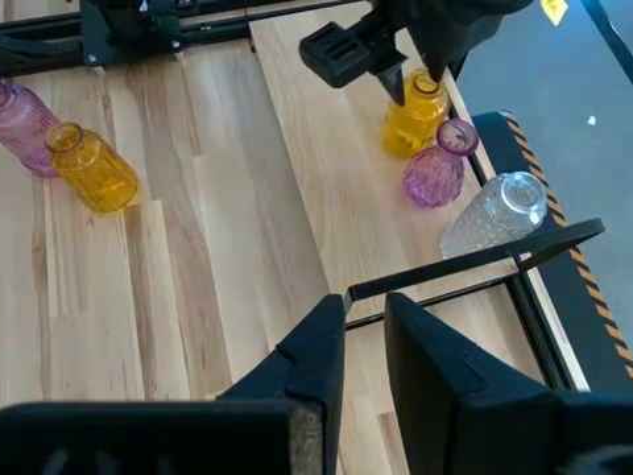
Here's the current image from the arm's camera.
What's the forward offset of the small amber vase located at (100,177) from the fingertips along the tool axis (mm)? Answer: About 345 mm.
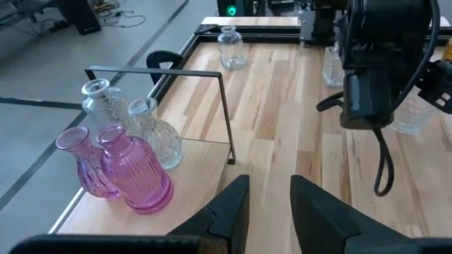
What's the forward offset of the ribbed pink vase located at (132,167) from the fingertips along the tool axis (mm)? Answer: About 168 mm.
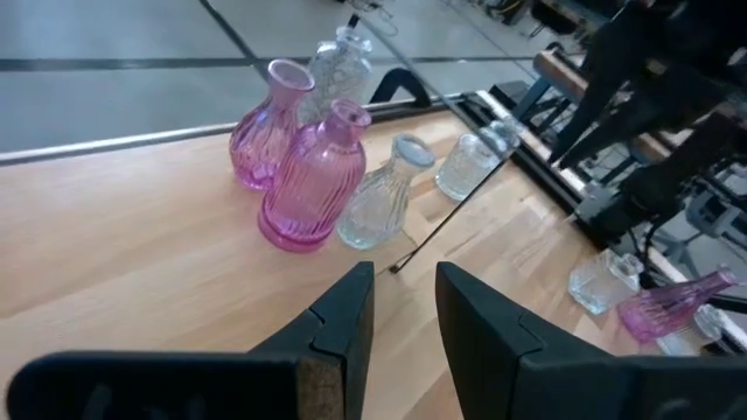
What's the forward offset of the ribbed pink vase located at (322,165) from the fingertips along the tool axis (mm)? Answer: About 176 mm.
